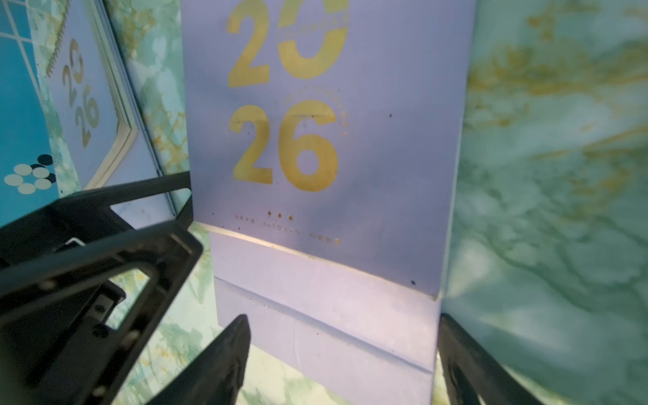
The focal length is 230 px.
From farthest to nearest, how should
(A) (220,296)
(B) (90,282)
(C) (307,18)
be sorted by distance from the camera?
1. (A) (220,296)
2. (C) (307,18)
3. (B) (90,282)

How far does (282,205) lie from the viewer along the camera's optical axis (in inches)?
4.60

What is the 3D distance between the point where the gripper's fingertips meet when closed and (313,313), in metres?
0.033

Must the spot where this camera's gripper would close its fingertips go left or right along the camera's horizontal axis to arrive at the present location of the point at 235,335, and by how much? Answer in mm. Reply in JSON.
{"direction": "left", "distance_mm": 39}

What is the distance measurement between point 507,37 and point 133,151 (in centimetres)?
27.0

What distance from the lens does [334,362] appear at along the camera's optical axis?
12.3 centimetres

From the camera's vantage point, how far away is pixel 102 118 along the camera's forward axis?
20.5cm

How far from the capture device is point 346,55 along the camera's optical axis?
9.1 cm

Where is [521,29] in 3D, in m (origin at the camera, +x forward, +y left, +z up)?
(0.072, -0.059, 0.050)

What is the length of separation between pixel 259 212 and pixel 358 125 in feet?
0.232

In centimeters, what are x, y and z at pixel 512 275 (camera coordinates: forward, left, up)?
(8.2, -6.4, -2.6)

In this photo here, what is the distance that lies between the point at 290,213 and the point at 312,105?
0.050 m

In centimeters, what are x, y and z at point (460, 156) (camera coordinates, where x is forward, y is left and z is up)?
(8.4, -4.6, 1.5)

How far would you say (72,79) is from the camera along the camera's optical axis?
0.226 meters

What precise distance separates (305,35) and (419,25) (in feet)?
0.154

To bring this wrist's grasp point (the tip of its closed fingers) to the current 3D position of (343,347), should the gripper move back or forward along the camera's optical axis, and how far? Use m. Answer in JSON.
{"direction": "forward", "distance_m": 0.024}

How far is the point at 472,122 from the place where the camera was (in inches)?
3.19

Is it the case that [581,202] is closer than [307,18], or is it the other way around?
[581,202]

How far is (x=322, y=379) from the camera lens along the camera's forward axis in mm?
130

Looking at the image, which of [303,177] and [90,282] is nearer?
[90,282]

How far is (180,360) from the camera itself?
0.226 metres

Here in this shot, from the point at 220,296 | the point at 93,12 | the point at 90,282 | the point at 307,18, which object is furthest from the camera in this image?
the point at 93,12

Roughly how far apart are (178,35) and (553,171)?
0.717ft

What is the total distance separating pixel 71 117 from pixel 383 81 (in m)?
0.345

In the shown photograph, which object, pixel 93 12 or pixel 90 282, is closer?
pixel 90 282

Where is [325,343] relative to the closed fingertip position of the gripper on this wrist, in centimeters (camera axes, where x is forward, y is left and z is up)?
(2.8, 0.6, -2.3)

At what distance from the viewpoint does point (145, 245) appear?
0.244 ft
